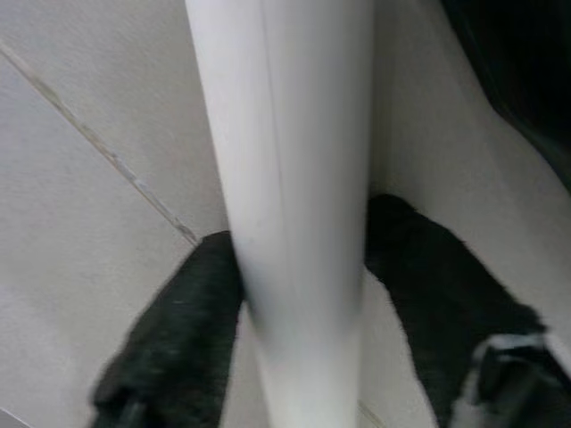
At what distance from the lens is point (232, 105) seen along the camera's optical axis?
0.204ft

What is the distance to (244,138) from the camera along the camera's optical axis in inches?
2.52

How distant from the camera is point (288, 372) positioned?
97 millimetres

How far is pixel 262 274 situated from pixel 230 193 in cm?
1.9

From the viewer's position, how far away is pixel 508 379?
0.256 ft

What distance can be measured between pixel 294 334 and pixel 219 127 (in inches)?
2.01

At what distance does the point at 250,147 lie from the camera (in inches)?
2.53

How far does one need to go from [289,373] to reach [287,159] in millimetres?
62

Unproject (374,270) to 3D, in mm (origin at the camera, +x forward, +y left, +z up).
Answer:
(88, -20, -14)

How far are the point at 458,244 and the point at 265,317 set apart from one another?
0.046 metres

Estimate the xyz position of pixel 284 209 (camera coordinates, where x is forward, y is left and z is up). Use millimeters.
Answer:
(68, 1, 1)

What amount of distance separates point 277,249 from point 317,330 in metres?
0.026

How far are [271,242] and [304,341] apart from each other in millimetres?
31

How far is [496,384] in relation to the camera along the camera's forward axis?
0.079m

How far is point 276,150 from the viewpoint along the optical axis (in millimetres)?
63

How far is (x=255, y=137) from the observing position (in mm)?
63

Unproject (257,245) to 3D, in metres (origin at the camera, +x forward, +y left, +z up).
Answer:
(0.075, 0.006, -0.006)

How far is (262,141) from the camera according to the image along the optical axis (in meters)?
0.063
